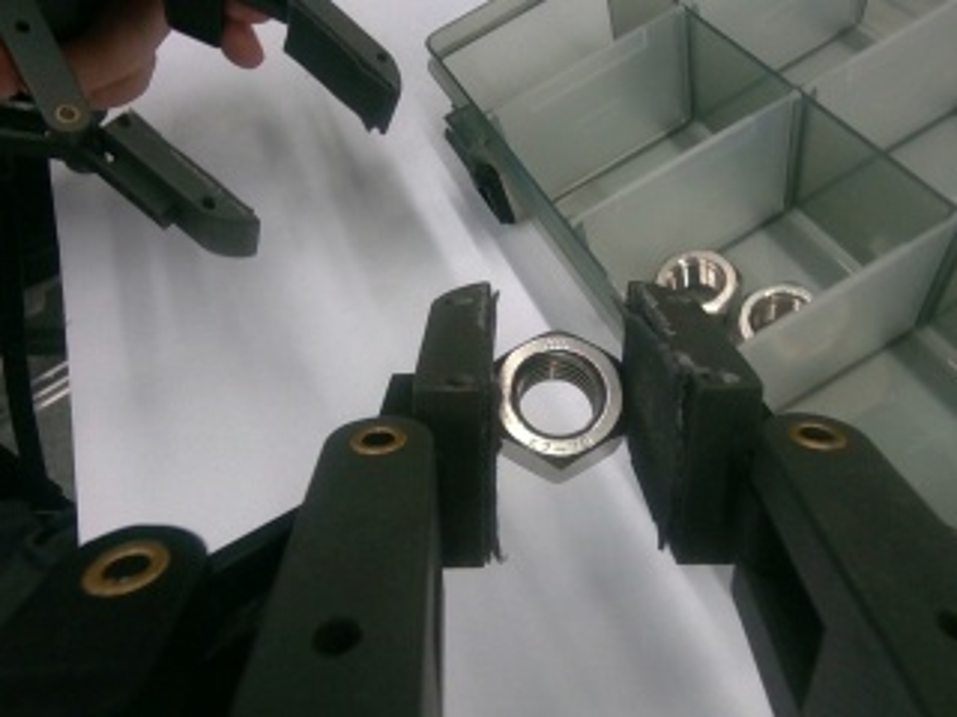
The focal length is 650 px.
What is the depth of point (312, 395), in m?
0.202
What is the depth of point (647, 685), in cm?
13.8
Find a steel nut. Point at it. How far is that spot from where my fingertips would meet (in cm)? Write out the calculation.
Where the fingertips would meet: at (564, 396), depth ~ 11.2 cm
Steel nut: at (554, 357), depth ~ 9.5 cm
Forward = object depth - fingertip depth = 9.5 - 11.2 = -1.7 cm
Right of the fingertips ~ -0.3 cm
Down from the fingertips ~ -0.7 cm
Total distance = sqrt(forward**2 + right**2 + down**2) = sqrt((-1.7)**2 + (-0.3)**2 + (-0.7)**2) = 1.9 cm
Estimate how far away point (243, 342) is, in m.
0.222
